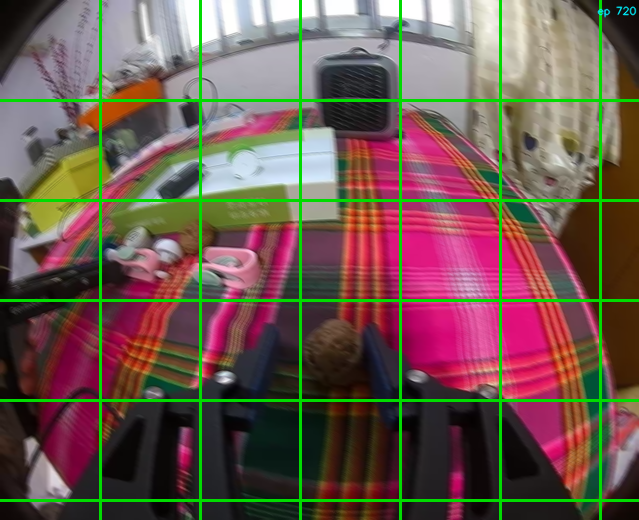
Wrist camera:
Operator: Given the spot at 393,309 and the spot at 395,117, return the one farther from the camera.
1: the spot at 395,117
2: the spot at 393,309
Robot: 1
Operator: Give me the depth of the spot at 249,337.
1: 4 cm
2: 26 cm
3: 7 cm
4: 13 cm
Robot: 4
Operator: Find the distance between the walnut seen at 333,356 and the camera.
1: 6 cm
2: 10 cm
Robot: 2
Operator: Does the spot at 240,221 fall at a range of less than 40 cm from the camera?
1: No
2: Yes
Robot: 2
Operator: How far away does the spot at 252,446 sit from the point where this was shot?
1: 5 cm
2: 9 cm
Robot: 2
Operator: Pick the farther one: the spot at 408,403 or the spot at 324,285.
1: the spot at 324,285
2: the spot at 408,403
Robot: 1
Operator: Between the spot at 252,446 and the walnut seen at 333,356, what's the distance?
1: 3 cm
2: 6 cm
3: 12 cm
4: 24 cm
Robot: 2
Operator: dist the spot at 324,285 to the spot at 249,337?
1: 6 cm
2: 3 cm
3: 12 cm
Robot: 1
